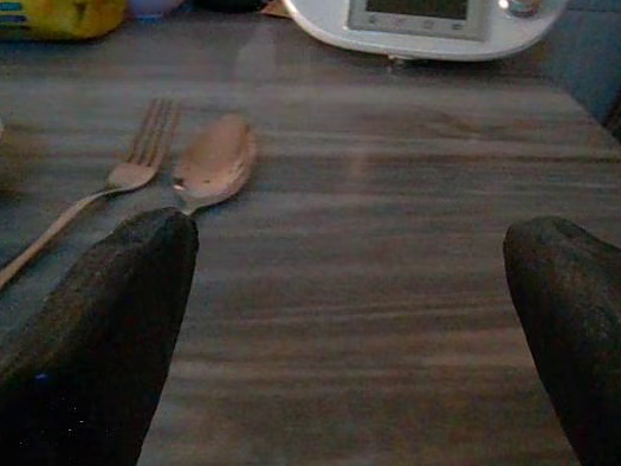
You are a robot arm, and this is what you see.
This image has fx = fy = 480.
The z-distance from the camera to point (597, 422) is 7 cm.
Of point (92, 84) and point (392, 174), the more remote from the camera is point (92, 84).
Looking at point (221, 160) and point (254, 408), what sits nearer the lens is point (254, 408).
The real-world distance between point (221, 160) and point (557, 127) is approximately 24 cm.
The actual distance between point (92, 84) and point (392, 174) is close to 24 cm.
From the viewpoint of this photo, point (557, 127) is 33 cm away.
